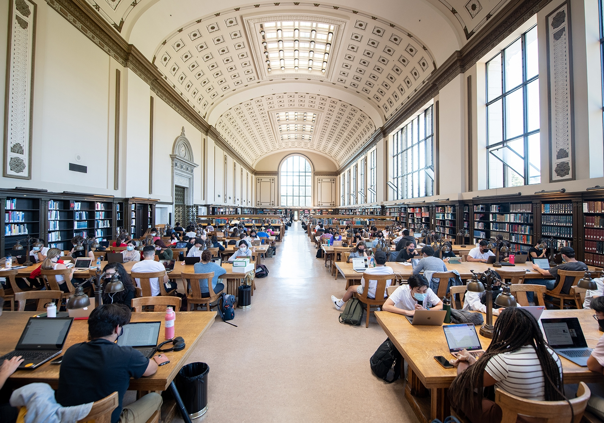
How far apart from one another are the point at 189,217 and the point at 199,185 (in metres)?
3.04

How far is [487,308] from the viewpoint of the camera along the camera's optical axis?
95.3 inches

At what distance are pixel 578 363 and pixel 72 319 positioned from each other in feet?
11.8

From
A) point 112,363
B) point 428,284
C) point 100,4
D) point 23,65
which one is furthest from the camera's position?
point 100,4

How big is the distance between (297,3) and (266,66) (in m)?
5.81

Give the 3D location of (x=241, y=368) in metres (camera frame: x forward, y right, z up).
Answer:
(3.23, -0.69, -1.80)

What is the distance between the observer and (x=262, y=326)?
4480 mm

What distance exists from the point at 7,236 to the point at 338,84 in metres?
19.1

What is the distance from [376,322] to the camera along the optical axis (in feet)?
15.2

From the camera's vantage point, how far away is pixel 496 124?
1004cm

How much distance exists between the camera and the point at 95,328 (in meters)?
1.73

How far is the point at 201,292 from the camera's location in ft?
15.0

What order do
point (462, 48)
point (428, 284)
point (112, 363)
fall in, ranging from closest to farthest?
point (112, 363) → point (428, 284) → point (462, 48)

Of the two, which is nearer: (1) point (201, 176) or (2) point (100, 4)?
(2) point (100, 4)

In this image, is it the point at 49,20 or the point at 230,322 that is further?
the point at 49,20

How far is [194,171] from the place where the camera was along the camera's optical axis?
18.8 m

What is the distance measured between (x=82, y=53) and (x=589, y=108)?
1360 centimetres

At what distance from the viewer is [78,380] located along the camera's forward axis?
1568mm

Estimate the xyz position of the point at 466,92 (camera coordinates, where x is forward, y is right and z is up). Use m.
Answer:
(10.96, 6.39, 4.64)

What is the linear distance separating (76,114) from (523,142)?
13697 mm

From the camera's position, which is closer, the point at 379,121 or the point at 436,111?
the point at 436,111

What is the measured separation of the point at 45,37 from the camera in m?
7.33

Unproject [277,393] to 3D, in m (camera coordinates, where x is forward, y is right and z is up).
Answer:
(2.77, -0.24, -1.78)
